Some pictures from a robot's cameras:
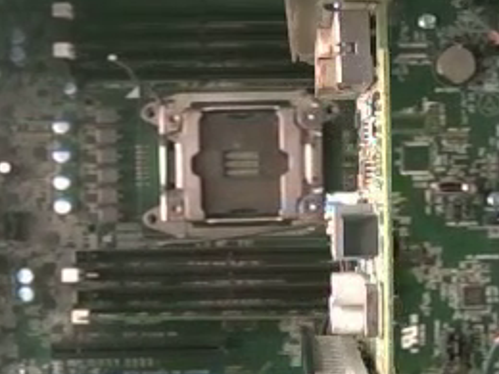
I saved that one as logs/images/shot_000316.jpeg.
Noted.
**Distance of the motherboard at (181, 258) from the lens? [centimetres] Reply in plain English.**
Around 39.7 cm.

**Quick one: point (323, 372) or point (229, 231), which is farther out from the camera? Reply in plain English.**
It's point (229, 231).

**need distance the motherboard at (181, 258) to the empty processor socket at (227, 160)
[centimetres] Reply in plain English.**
Best guess: 5.6 cm.

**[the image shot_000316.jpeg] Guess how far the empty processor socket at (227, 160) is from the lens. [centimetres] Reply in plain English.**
Roughly 40.0 cm from the viewpoint.

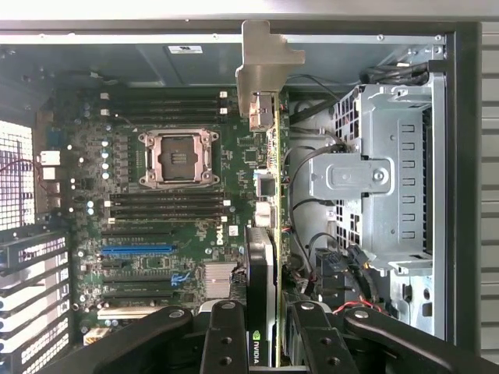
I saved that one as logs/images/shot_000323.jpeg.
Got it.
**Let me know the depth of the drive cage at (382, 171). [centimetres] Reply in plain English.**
Depth: 32.5 cm.

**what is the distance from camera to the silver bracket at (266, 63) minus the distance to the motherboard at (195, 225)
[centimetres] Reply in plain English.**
Looks like -27.3 cm.

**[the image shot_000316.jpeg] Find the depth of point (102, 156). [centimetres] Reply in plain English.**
I'd estimate 40.0 cm.

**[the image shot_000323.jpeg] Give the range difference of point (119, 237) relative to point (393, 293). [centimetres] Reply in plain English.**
by 6.8 cm

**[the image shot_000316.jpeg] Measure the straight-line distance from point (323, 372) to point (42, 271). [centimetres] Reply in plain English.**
I get 28.8 cm.

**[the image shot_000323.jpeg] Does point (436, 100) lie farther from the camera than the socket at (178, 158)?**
nope

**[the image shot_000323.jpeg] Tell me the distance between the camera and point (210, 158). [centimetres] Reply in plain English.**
Around 39.4 cm.

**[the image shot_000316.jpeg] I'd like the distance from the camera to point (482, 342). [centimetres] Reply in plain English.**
Roughly 39.1 cm from the viewpoint.

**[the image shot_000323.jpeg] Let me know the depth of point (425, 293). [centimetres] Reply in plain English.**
Point (425, 293) sits about 29.4 cm away.

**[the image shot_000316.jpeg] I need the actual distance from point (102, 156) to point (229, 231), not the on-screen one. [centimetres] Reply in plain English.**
Around 7.6 cm.

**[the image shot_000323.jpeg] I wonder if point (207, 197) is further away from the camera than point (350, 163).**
yep

